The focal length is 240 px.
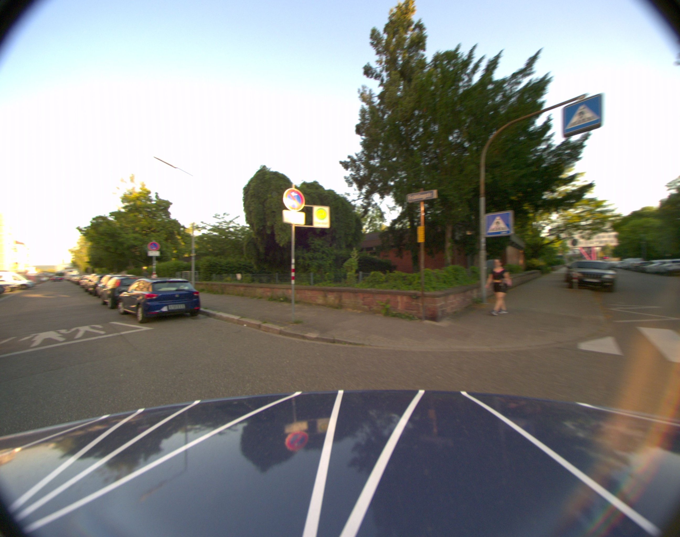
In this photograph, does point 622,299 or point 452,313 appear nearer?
point 452,313

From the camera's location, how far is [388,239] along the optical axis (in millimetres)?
14375

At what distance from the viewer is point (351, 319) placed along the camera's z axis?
23.7 feet

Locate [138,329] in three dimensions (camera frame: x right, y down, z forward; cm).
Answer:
(-629, 181, 739)

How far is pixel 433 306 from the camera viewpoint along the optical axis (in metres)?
6.11

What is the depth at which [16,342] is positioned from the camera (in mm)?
6457

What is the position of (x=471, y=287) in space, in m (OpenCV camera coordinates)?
(4.87, 0.60, 8.94)

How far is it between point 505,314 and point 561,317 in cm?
166

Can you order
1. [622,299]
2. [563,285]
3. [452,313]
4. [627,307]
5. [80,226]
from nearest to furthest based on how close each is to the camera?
[452,313] < [627,307] < [622,299] < [563,285] < [80,226]

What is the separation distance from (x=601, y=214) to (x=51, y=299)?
53.8 meters

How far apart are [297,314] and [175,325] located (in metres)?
4.10

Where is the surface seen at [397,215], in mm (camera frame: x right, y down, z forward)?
(3522, -3540, 15070)

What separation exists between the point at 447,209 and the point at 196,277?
1865cm

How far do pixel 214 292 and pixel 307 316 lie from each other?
9.81m

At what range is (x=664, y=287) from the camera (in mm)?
14484

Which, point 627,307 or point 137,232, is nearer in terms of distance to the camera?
point 627,307

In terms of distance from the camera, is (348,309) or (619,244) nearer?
(348,309)

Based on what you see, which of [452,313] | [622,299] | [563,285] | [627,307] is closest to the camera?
[452,313]

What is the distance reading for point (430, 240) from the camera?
16.4 metres

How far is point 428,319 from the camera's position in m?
6.16

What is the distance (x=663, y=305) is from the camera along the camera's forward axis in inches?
358

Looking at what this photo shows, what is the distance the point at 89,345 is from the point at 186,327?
7.10 ft

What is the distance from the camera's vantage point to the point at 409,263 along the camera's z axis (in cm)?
2078
